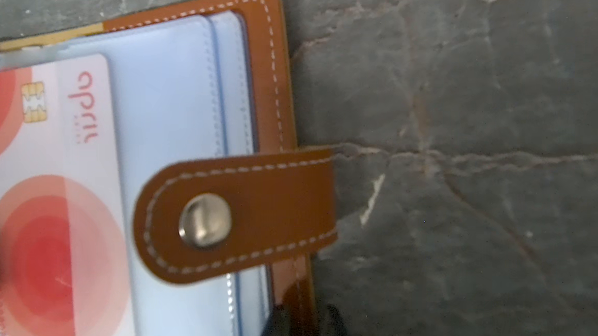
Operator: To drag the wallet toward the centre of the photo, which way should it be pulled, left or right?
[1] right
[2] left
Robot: 1
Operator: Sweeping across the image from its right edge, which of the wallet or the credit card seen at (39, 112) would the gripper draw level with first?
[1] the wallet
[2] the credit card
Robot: 1
